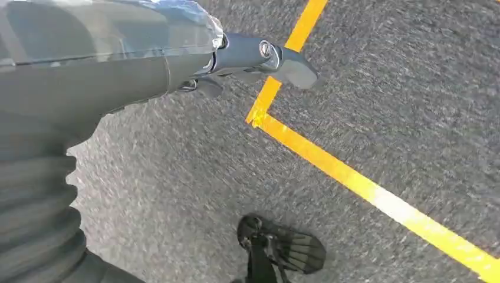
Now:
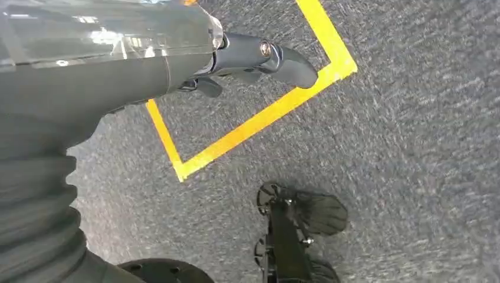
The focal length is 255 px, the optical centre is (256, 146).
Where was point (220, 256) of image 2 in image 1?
out of view
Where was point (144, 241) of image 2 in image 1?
out of view
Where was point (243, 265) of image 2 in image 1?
out of view
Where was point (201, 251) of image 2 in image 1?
out of view
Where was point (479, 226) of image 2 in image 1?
out of view
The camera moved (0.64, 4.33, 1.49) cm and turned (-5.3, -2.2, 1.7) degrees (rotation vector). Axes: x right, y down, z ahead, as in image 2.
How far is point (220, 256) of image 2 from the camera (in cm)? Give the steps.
Same point in image 1: out of view, so can't triangulate
Depth by eye ≈ 36.7 cm
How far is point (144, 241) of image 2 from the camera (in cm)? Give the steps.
Same point in image 1: out of view, so can't triangulate
Depth by eye ≈ 42.5 cm
